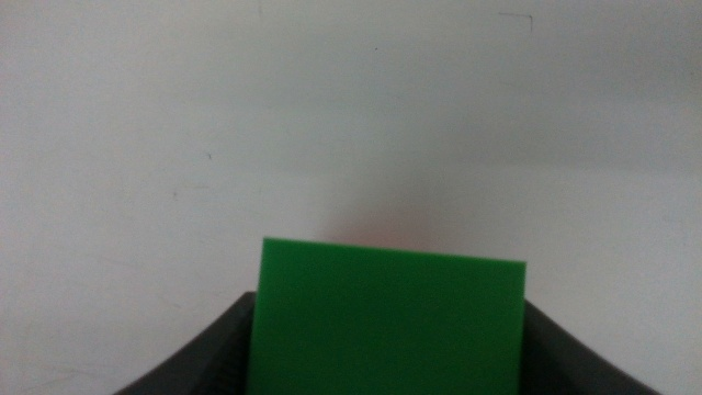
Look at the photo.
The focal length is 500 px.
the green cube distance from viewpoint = 10cm
